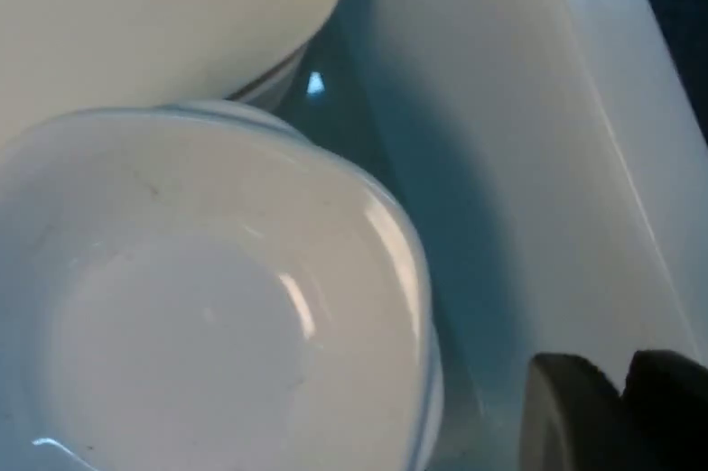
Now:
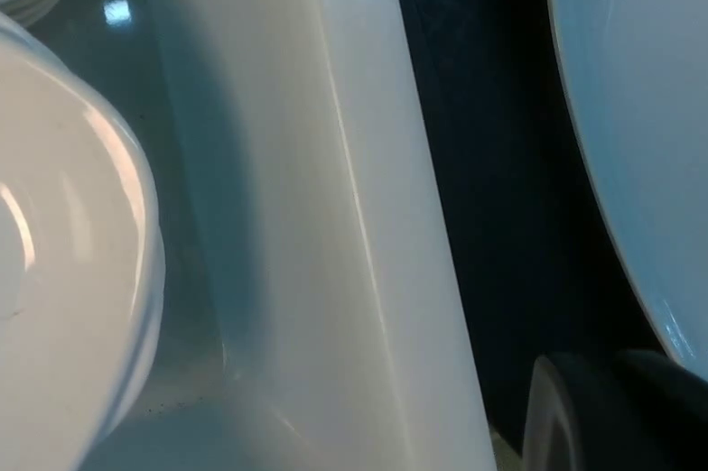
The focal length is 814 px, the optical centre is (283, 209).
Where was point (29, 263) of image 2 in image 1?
[308, 333]
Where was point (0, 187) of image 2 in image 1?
[276, 269]
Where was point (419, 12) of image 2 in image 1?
hidden
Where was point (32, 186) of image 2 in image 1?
[303, 262]
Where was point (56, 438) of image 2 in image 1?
out of view
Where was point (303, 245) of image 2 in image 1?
[579, 286]
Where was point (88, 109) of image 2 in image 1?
[350, 184]
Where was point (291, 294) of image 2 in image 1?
[565, 337]
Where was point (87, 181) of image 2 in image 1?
[355, 251]
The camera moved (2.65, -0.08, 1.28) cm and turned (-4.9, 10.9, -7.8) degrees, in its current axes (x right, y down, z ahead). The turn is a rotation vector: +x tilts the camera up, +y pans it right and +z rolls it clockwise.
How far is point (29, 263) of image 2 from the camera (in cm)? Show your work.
Same point in image 1: (308, 333)
Lens distortion: small
Corrected for the turn = (308, 333) rotated by (4.9, -10.9, 7.8) degrees = (140, 255)
Disparity in x = 140 − 29 = 111 px
Pixels from centre = 140 − 283 = -143 px
Depth = (focal length × move right − pixels from centre × move ahead) ÷ disparity = (814 × 2.65 − (-143) × 1.28) ÷ 111 = (2157.1 − (-183.04)) ÷ 111 = 2340.14 ÷ 111 = 21.1 cm
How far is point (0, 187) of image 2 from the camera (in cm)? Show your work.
Same point in image 1: (276, 269)
Lens distortion: small
Corrected for the turn = (276, 269) rotated by (4.9, -10.9, 7.8) degrees = (116, 188)
Disparity in x = 116 − 0 = 116 px
Pixels from centre = 116 − 283 = -167 px
Depth = (focal length × move right − pixels from centre × move ahead) ÷ disparity = (814 × 2.65 − (-167) × 1.28) ÷ 116 = (2157.1 − (-213.76)) ÷ 116 = 2370.86 ÷ 116 = 20.4 cm
